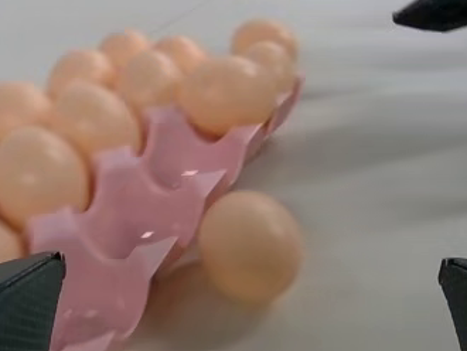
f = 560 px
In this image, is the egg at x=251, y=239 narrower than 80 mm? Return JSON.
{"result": true}
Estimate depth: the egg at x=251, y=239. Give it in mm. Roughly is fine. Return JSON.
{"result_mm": 220}
